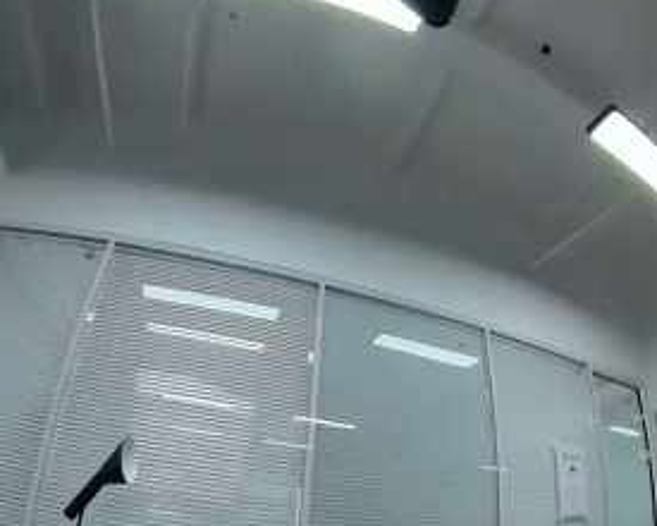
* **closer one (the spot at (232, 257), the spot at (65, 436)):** the spot at (65, 436)
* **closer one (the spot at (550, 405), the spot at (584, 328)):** the spot at (550, 405)
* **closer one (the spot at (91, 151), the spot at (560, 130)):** the spot at (91, 151)
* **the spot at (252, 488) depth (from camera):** 1.18 m
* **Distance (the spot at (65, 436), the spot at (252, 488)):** 0.78 m
